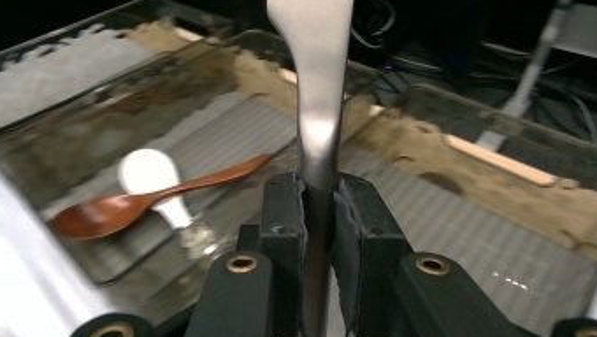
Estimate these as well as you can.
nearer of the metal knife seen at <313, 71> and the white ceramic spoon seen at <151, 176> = metal knife
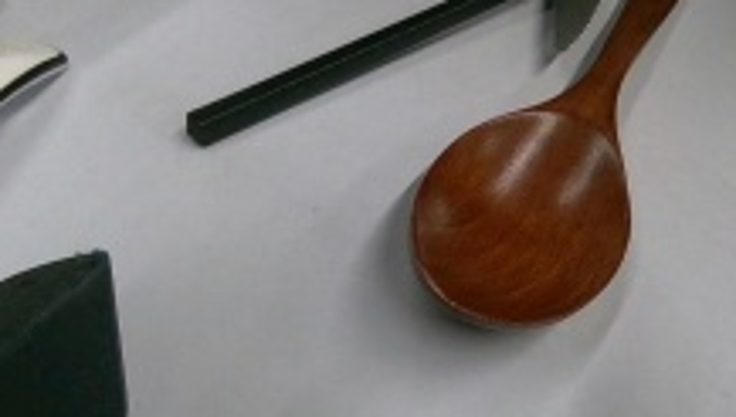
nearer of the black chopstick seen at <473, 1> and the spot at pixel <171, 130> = spot at pixel <171, 130>
